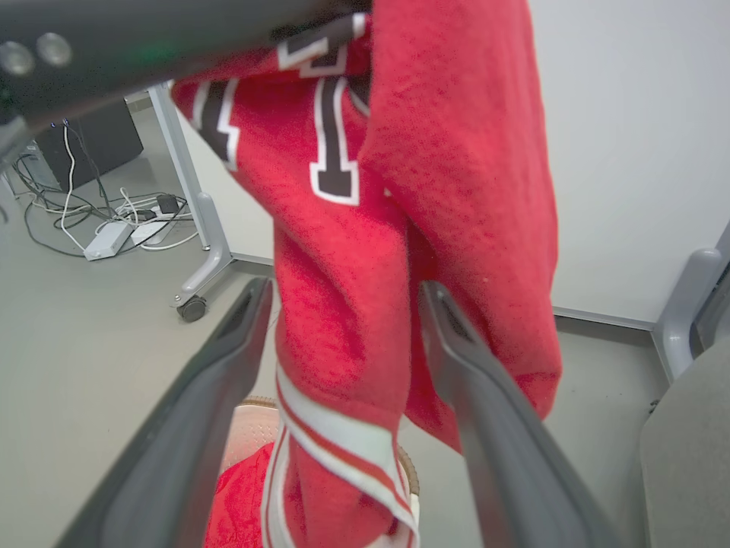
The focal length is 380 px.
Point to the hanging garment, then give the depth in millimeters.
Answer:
(336,320), 87 millimeters

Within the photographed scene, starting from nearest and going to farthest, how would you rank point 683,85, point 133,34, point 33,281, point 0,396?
point 133,34, point 683,85, point 0,396, point 33,281

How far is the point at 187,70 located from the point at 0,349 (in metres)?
1.12

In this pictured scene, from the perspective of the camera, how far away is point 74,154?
4.897ft

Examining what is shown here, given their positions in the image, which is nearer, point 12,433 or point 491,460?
point 491,460

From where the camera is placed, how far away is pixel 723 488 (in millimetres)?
287

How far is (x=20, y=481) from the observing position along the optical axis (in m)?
0.56

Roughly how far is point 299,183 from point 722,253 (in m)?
0.72

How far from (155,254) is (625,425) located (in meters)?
1.19

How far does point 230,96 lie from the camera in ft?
0.25

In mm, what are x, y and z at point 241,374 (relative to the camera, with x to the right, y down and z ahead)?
(-27, 22, 79)

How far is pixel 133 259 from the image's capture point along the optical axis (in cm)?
107.0

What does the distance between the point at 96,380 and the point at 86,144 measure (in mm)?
1404

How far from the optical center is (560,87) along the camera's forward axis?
0.49 meters

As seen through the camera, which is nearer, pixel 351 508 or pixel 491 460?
pixel 491 460

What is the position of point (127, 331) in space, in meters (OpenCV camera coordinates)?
(-0.549, 0.133, 0.825)

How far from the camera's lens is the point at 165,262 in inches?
41.17

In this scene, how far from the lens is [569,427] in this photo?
1.963 ft
